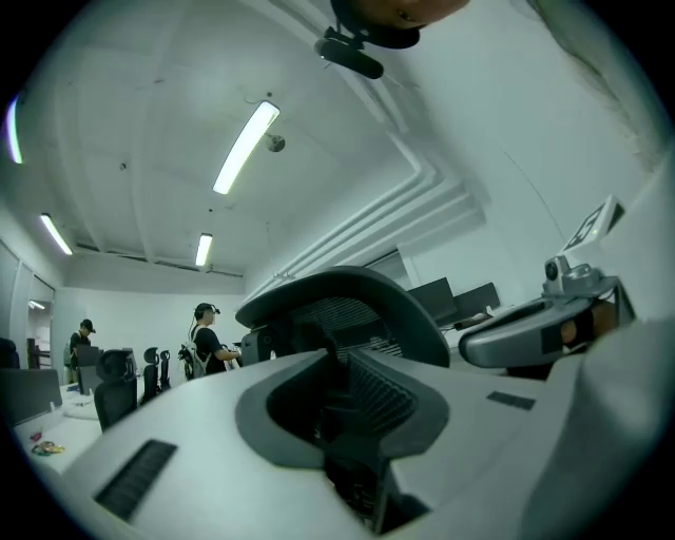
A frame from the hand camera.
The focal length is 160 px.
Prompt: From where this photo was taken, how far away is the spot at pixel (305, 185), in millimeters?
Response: 2346mm

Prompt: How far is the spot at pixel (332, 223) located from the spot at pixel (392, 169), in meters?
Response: 1.132m

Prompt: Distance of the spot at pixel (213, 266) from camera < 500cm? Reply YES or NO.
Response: YES

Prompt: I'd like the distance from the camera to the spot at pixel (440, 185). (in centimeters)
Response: 139.6cm

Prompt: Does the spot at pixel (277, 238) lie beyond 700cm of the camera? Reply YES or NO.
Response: NO

